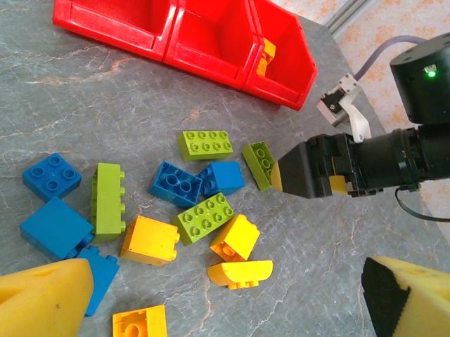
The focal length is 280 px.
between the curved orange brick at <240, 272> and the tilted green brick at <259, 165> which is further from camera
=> tilted green brick
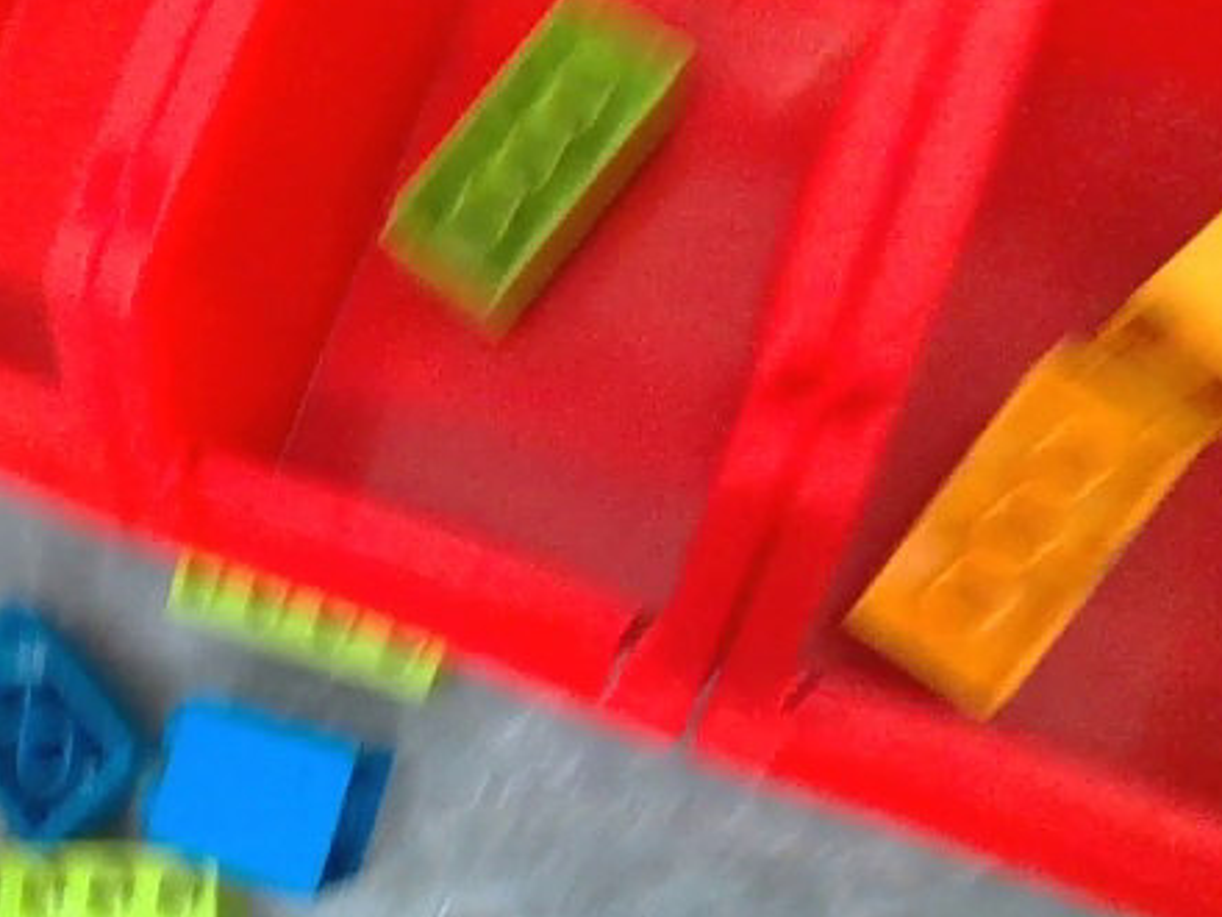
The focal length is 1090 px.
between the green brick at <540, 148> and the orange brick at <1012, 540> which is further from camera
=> green brick
